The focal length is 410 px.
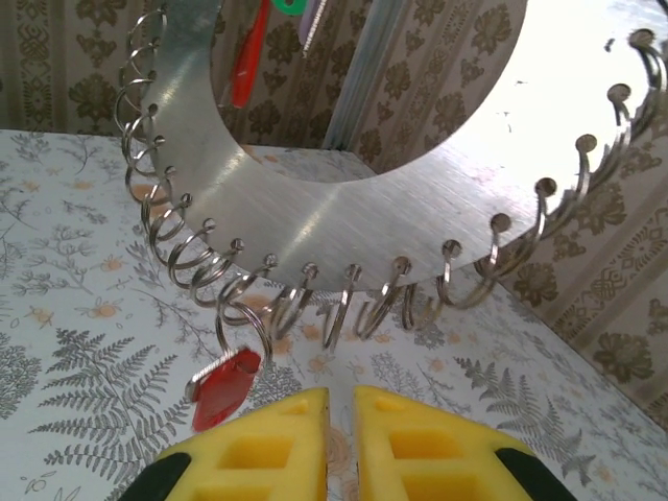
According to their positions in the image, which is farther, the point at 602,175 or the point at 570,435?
the point at 570,435

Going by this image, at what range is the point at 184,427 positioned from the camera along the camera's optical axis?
285 mm

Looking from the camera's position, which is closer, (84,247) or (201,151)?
(201,151)

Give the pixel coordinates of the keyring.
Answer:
(227, 388)

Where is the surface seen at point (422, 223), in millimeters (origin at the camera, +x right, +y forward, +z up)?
(19, 90, 6)

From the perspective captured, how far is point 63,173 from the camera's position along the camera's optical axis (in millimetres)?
463

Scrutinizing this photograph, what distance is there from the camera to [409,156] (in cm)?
77.1

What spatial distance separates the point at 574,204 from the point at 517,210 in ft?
0.03

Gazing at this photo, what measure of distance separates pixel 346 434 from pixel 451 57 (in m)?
0.62

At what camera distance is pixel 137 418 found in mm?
279

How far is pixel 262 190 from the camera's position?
4.20 inches

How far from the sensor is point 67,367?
0.950 ft

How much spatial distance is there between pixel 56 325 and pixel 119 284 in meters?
0.06

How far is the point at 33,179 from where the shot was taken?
1.441 feet

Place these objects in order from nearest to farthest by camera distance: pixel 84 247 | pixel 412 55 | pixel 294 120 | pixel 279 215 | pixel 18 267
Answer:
1. pixel 279 215
2. pixel 18 267
3. pixel 84 247
4. pixel 412 55
5. pixel 294 120

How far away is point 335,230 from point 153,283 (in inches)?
13.06

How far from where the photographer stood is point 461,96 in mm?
672

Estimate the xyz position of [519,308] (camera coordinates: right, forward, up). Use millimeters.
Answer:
(257, 573, -82)
